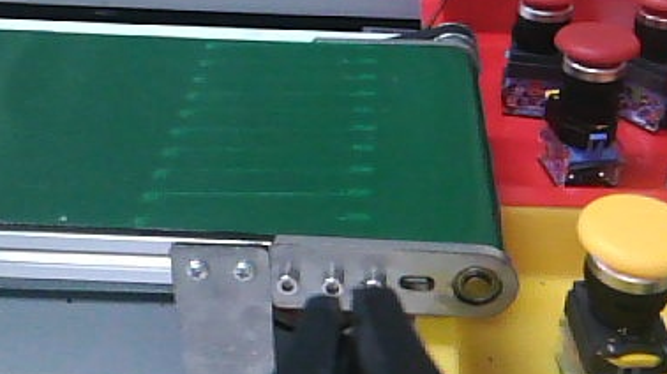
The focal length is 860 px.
Query: How far does the camera sit from the red button near 593,44?
A) 0.394 m
B) 0.247 m
Result: A
Query: Not the length, the width: how wide is the red button near 593,44?
A) 0.065 m
B) 0.036 m
Result: B
Query: Please report the distance between the lens and the yellow button near 637,235.
A) 0.171 m
B) 0.717 m
C) 0.445 m
D) 0.276 m
Result: D
